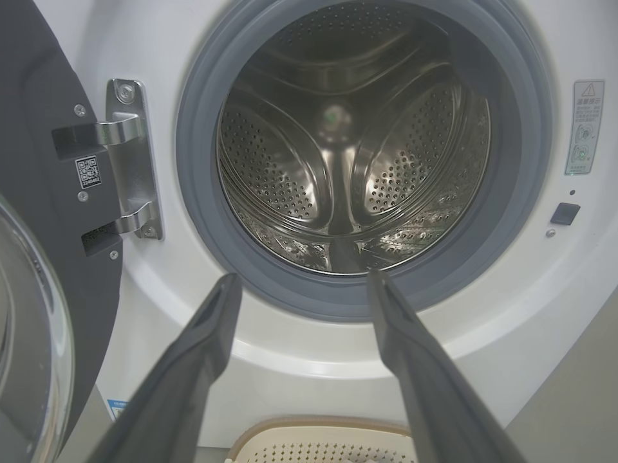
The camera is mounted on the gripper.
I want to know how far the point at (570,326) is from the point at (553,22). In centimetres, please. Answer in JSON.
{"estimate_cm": 31.3}
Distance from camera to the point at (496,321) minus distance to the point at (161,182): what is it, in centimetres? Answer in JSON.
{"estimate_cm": 9.0}
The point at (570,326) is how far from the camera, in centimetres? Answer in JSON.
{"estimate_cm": 35.2}
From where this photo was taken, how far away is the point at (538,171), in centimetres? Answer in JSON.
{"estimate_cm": 27.2}
